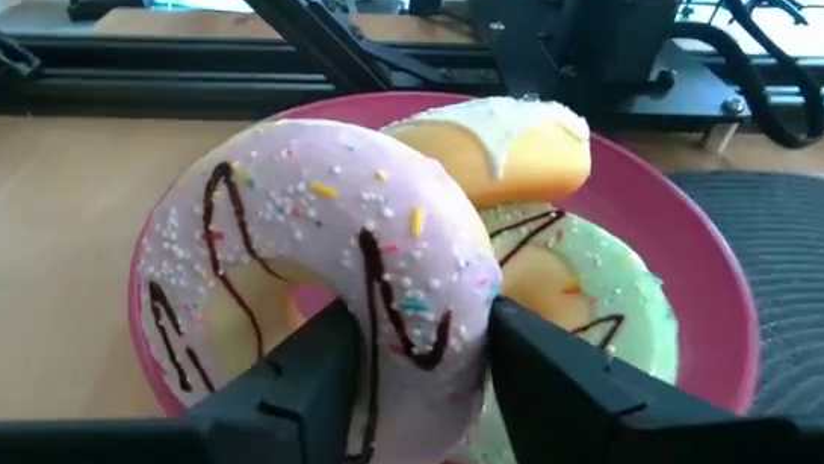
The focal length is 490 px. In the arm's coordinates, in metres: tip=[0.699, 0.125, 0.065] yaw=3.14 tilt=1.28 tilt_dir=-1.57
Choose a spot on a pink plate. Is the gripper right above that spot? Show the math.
Pink plate: at (712, 306)
Spot straight below the gripper: (427, 315)
Error right in the picture ≈ 0.095 m
Error up in the picture ≈ 0.033 m
Picture right, in the arm's axes = (cos(yaw), sin(yaw)) = (cos(3.14), sin(3.14)) = (-1.000, 0.002)
Picture up, in the arm's axes = (-sin(yaw), cos(yaw)) = (-0.002, -1.000)
Move = error right × picture right + error up × picture up = 0.095 × (-1.000, 0.002) + 0.033 × (-0.002, -1.000) = (-0.095, -0.033) m
Goal = tip + move = (0.699, 0.125) + (-0.095, -0.033) = (0.604, 0.092) m
Length of the move = √((-0.095)² + (-0.033)²) = 0.101 m
Lined up (within 0.02 m)? 0.101 ≥ 0.02, so no
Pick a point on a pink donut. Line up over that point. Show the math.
Pink donut: at (319, 266)
Spot straight below the gripper: (427, 315)
Error right in the picture ≈ -0.022 m
Error up in the picture ≈ -0.006 m (measured parallel to the ground, though from here the point appears above the landing spot)
Picture right, in the arm's axes = (cos(yaw), sin(yaw)) = (cos(3.14), sin(3.14)) = (-1.000, 0.002)
Picture up, in the arm's axes = (-sin(yaw), cos(yaw)) = (-0.002, -1.000)
Move = error right × picture right + error up × picture up = -0.022 × (-1.000, 0.002) + (-0.006) × (-0.002, -1.000) = (0.022, 0.006) m
Goal = tip + move = (0.699, 0.125) + (0.022, 0.006) = (0.721, 0.131) m
Length of the move = √(0.022² + 0.006²) = 0.023 m
Lined up already (within 0.02 m)? 0.023 ≥ 0.02, so no
